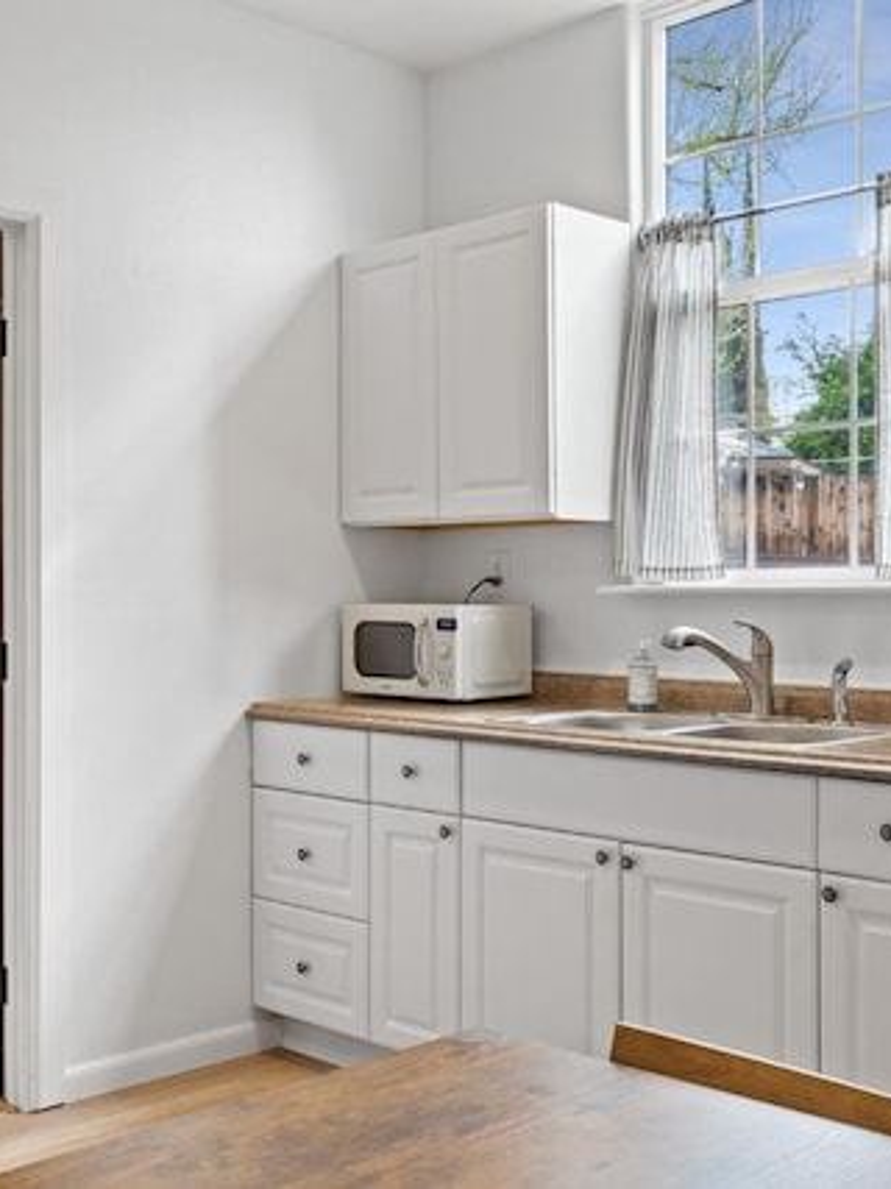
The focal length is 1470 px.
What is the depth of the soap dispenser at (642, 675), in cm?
359.8
